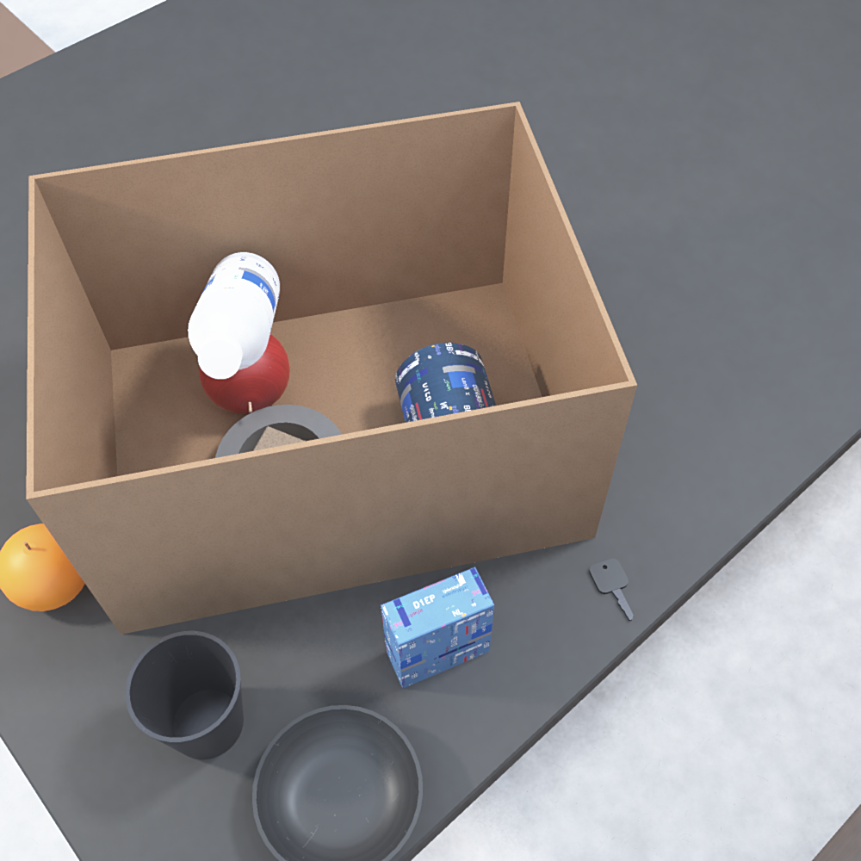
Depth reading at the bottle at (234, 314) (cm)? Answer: 74.4
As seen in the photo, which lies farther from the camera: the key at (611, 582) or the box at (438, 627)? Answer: key
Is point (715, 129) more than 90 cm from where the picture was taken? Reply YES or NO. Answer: YES
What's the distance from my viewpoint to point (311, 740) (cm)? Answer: 74.3
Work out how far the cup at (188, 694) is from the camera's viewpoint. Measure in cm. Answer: 76.8
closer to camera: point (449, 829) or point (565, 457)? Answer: point (565, 457)
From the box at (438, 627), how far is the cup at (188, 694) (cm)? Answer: 21.2
